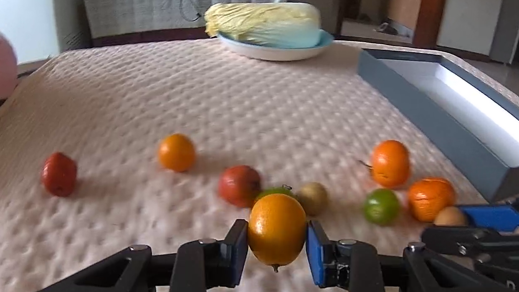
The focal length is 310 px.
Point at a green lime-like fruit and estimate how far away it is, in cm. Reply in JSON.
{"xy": [381, 206], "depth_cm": 20.7}
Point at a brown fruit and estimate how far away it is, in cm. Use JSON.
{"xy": [449, 217], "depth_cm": 17.9}
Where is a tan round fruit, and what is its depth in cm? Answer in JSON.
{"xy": [313, 198], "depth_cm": 21.3}
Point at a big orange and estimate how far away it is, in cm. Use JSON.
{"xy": [277, 229], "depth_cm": 13.8}
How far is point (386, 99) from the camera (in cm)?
39.9
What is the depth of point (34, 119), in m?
0.294
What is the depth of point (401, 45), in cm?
257.1
